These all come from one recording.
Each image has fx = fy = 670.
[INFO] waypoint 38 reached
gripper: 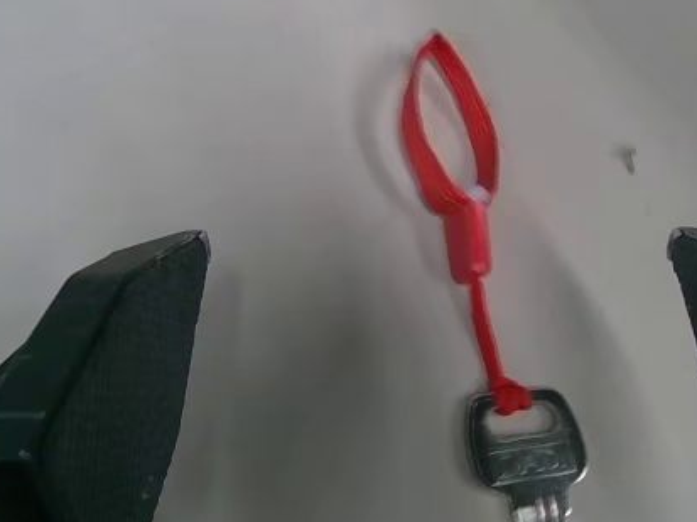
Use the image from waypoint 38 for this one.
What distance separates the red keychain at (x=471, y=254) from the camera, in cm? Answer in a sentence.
Its depth is about 14.9 centimeters.
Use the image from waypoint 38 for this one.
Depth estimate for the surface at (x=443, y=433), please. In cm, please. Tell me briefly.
Close to 13.3 centimeters.
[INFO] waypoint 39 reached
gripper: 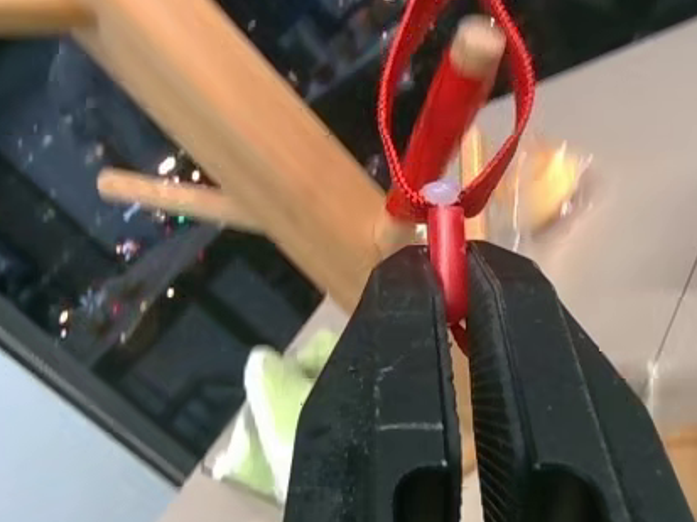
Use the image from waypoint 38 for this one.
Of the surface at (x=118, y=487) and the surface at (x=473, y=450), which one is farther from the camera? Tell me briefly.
Looks like the surface at (x=473, y=450).
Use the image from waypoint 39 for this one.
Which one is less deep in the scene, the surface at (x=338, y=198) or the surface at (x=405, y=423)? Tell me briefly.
Going with the surface at (x=405, y=423).
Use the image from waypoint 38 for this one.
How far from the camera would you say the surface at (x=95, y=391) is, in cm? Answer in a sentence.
I'd say 6.8 centimeters.
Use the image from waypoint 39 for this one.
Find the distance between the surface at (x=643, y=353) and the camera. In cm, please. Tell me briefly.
Roughly 33.1 centimeters.
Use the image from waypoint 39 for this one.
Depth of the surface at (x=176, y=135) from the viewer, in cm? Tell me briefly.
About 15.1 centimeters.
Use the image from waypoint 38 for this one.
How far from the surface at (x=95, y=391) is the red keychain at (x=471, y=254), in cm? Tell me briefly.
Looks like 9.8 centimeters.
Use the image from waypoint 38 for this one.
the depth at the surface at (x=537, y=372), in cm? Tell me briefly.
14.2 centimeters, roughly.
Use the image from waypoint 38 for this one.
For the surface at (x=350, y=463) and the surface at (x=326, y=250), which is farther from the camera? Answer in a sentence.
The surface at (x=326, y=250) is the farther one.
